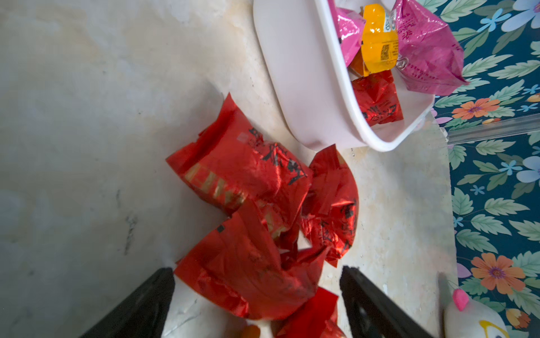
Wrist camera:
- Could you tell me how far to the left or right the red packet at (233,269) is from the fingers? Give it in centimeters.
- The sideways correction needed to align the end effector with the red packet at (233,269) is 1.5 cm left.
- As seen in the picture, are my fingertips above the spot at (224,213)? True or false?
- False.
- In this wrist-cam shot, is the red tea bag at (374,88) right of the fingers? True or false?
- true
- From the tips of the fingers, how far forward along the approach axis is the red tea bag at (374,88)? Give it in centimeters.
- The forward offset of the red tea bag at (374,88) from the gripper's fingertips along the approach axis is 14.0 cm.
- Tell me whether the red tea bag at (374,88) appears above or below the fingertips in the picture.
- The red tea bag at (374,88) appears above the fingertips in the picture.
